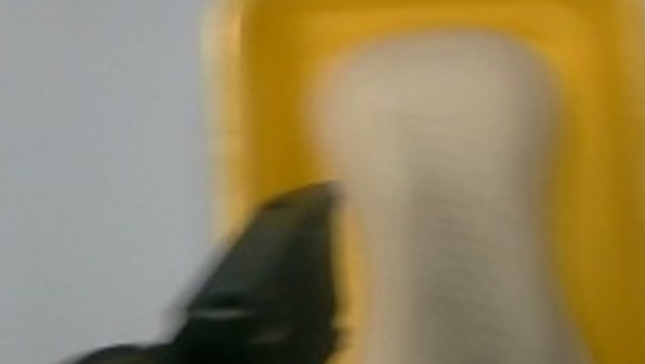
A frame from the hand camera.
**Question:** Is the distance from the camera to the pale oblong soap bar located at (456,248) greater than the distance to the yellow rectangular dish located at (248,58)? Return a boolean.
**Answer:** False

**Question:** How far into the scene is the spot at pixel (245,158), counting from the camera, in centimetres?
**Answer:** Approximately 15.5cm.

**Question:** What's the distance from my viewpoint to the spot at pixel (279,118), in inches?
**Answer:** 6.5in from the camera.

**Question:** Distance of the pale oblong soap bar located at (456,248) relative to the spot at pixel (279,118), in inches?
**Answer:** It comes to 2.1in.

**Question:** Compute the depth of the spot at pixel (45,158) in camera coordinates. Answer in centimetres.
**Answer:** Maybe 19.6cm.

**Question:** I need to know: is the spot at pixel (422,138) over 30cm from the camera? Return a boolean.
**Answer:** False

